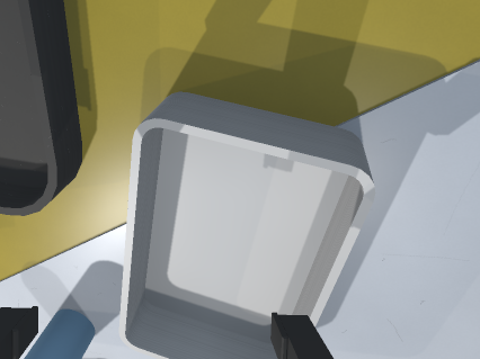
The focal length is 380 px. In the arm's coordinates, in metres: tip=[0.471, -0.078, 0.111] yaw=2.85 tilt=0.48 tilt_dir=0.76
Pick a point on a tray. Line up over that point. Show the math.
Tray: at (234, 227)
Going straight down, the gripper lands at: (202, 207)
Offset right in the image: about 0.015 m
Offset up in the image: about -0.008 m
Image right, in the arm's axes = (cos(yaw), sin(yaw)) = (cos(2.85), sin(2.85)) = (-0.958, 0.287)
Image up, in the arm's axes = (-sin(yaw), cos(yaw)) = (-0.287, -0.958)
Move = offset right * image right + offset up * image up = 0.015 * (-0.958, 0.287) + (-0.008) * (-0.287, -0.958) = (-0.012, 0.012) m
New position = tip + move = (0.471, -0.078) + (-0.012, 0.012) = (0.459, -0.066) m
Distance to move = sqrt((-0.012)^2 + 0.012^2) = 0.017 m
Already lined up (within 0.02 m)? 0.017 < 0.02, so yes
